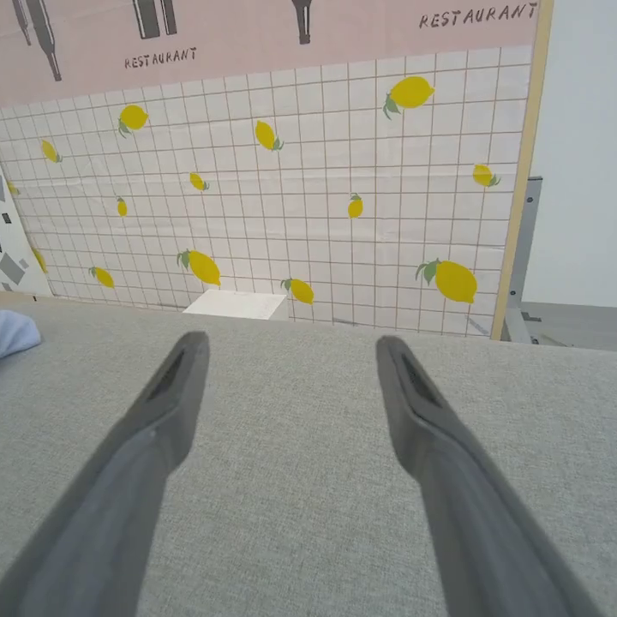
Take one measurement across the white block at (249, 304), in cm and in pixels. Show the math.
Physical size ≈ 23.5 cm
Endpoints: (194, 300), (287, 308)
Size in the image = √((287 - 194)² + (308 - 300)²) = 93 px
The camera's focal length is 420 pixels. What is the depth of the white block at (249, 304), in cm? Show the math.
Distance = focal length × physical size / size in the image = 420 × 23.5 / 93 = 106.1 cm
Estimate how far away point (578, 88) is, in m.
0.785
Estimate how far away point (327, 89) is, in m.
0.782
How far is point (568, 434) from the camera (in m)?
0.276
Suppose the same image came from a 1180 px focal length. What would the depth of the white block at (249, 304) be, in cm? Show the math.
Distance = focal length × physical size / size in the image = 1180 × 23.5 / 93 = 298.2 cm
